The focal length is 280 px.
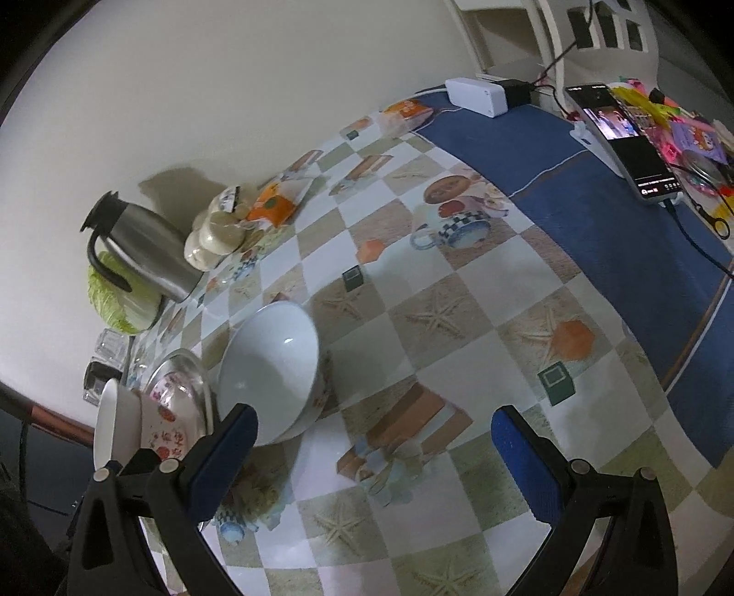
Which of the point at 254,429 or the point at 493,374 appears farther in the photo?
the point at 493,374

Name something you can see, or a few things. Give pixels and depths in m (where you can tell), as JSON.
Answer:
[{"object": "phone", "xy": [629, 138]}, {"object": "pan", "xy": [184, 367], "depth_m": 0.255}, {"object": "upright bowl", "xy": [271, 372], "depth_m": 0.240}]

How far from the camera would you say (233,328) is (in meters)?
0.333

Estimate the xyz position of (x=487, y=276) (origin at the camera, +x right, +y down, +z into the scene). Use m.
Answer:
(0.091, -0.037, 0.206)

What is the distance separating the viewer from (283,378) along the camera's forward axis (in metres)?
0.236

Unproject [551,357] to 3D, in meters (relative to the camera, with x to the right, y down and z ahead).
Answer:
(0.118, 0.023, 0.158)

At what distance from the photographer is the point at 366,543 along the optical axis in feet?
0.512

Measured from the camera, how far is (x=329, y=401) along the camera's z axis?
222 mm

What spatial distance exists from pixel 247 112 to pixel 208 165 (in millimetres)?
129

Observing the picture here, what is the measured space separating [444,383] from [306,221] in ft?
0.935

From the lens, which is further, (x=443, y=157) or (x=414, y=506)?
(x=443, y=157)

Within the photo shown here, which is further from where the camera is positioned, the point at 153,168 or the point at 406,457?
the point at 153,168

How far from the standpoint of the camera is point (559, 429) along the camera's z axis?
0.447 ft

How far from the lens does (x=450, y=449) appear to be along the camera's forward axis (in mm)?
165

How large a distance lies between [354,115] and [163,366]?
53.8 cm

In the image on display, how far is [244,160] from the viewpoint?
0.446 metres

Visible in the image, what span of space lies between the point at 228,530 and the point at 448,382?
26.6cm

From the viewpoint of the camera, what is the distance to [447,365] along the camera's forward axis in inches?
7.54
